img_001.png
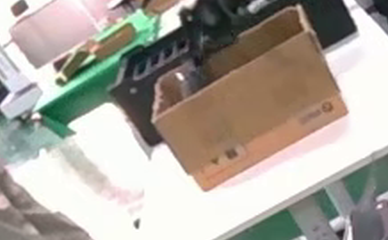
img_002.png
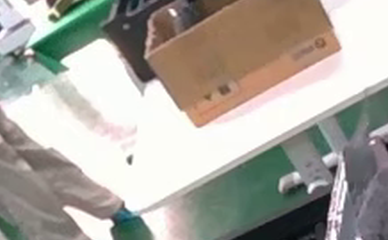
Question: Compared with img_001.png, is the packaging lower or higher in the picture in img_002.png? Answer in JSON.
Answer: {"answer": "higher"}

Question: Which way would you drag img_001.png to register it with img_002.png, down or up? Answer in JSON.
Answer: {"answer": "up"}

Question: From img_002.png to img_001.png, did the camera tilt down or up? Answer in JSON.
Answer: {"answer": "up"}

